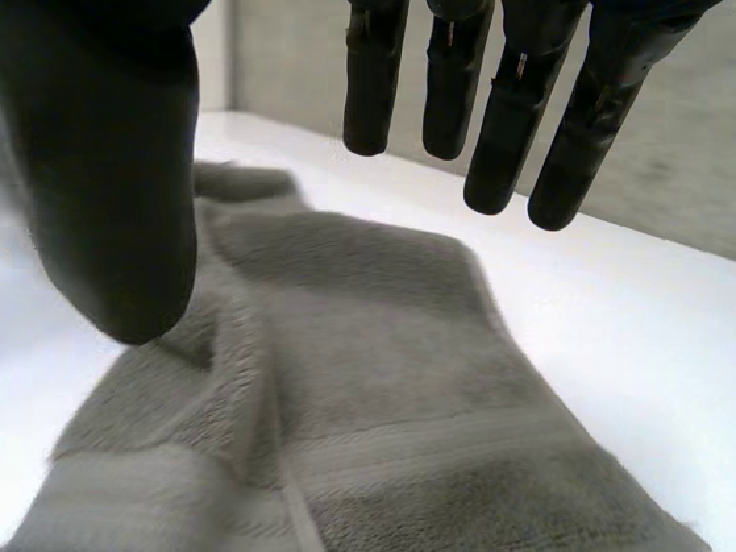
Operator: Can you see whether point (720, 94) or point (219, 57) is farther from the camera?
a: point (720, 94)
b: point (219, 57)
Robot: b
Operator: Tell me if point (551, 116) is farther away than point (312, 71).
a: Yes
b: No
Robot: b
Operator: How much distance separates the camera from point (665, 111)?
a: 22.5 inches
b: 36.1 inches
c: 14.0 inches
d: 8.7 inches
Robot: a
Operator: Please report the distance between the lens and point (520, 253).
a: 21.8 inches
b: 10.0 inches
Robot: a
